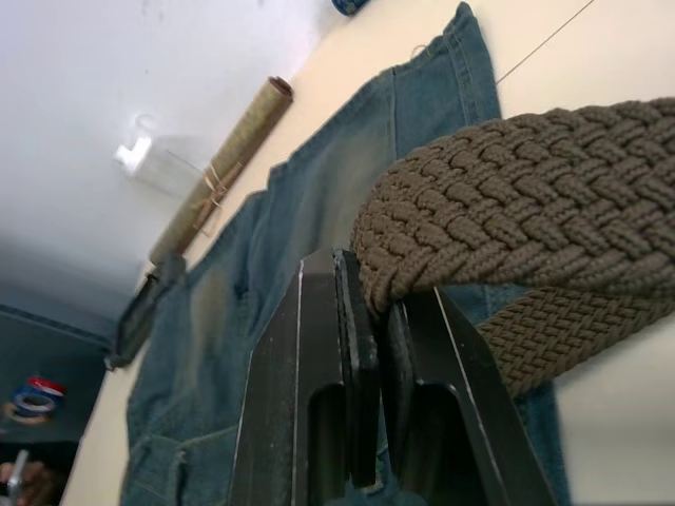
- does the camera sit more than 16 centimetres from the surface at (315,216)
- yes
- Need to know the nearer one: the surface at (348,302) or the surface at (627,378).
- The surface at (348,302), I think.
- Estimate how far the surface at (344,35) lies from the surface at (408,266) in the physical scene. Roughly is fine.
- Around 55 centimetres, point to point.
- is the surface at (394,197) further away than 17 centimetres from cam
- no
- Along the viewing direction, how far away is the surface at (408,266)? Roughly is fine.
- Somewhere near 6 centimetres.
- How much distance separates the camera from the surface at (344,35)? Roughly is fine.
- 54 centimetres, roughly.
